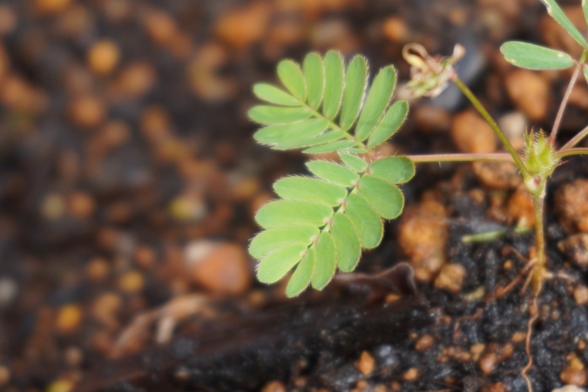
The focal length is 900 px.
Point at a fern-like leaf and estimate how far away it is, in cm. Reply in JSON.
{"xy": [333, 188], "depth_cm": 8.3}
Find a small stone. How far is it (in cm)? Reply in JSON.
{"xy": [424, 238], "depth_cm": 9.5}
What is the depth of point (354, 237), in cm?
8.2
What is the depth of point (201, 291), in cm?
12.0
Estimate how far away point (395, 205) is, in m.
0.081
